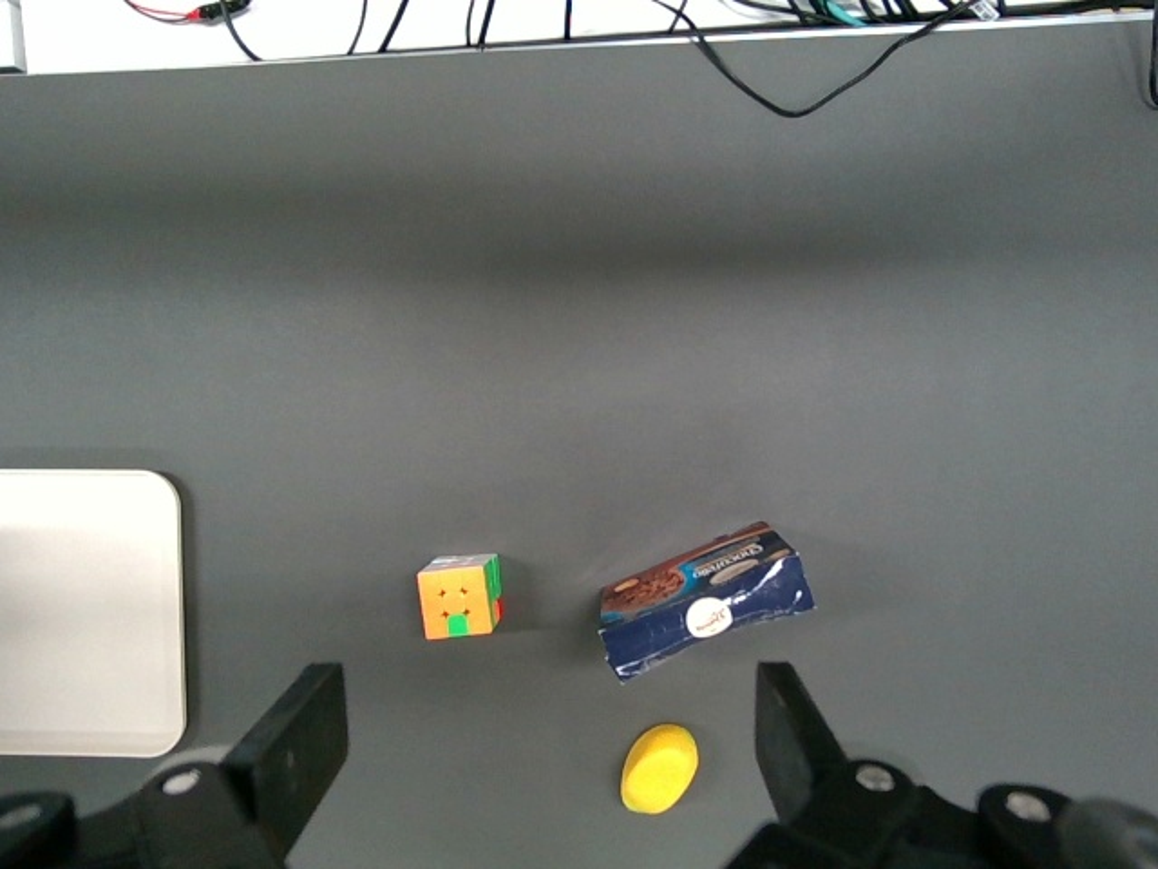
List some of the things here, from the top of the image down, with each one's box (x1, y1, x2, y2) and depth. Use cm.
1. rubik's cube: [418, 554, 503, 639], 57.0 cm
2. blue cookie box: [599, 554, 814, 683], 52.0 cm
3. yellow lemon: [621, 724, 698, 815], 60.6 cm

